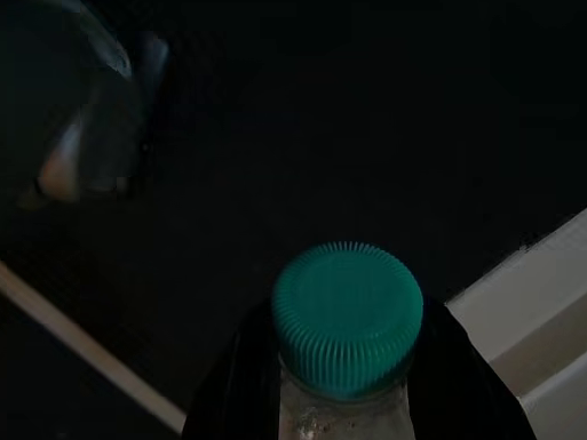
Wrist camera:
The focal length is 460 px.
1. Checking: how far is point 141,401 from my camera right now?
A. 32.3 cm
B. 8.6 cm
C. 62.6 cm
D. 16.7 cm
C. 62.6 cm
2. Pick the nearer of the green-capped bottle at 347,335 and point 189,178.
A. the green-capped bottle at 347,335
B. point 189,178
A. the green-capped bottle at 347,335
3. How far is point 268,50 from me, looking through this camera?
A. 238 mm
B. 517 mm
B. 517 mm
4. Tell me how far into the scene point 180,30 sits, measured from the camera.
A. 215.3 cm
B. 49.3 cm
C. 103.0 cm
B. 49.3 cm
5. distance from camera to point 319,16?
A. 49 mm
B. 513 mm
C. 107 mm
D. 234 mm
B. 513 mm
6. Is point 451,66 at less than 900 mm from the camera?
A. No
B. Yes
B. Yes
